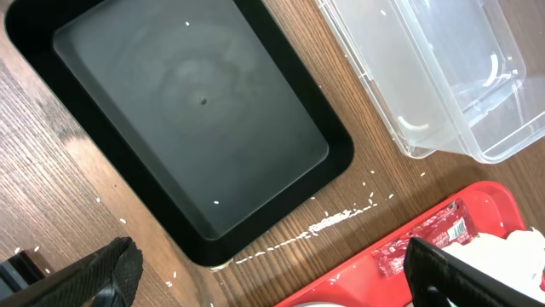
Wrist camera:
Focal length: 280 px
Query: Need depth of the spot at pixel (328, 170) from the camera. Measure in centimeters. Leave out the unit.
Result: 30
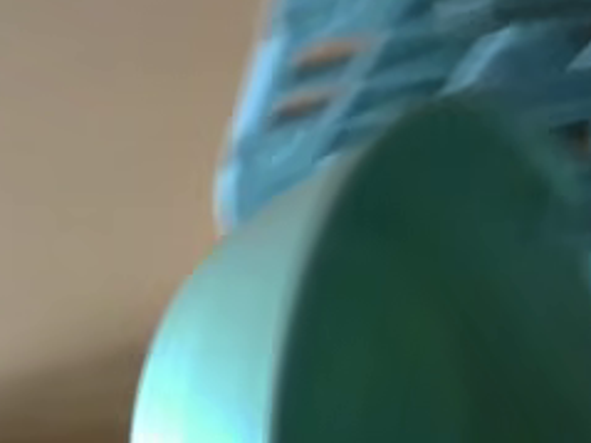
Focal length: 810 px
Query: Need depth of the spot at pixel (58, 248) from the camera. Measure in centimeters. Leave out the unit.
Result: 79
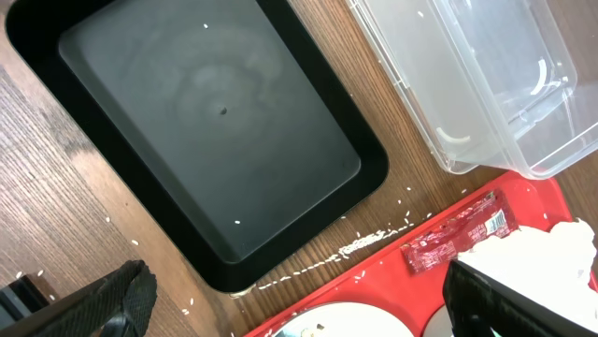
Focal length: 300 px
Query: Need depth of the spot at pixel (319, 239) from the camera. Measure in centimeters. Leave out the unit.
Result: 30
